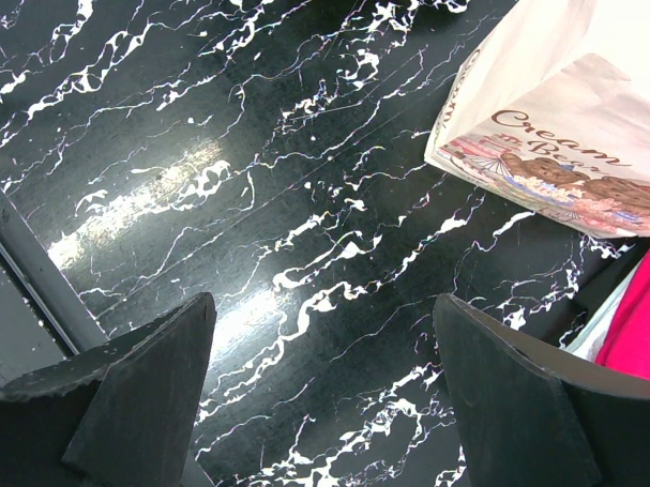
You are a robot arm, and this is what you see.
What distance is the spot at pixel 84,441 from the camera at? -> 70 mm from the camera.
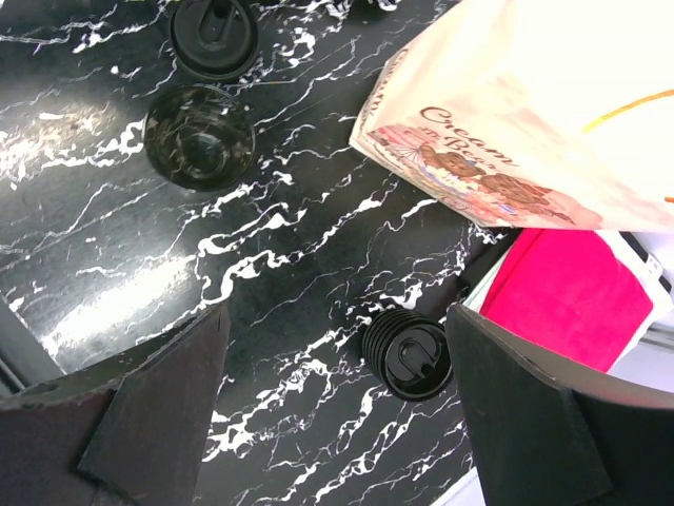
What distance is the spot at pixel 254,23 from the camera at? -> 413 mm from the camera.
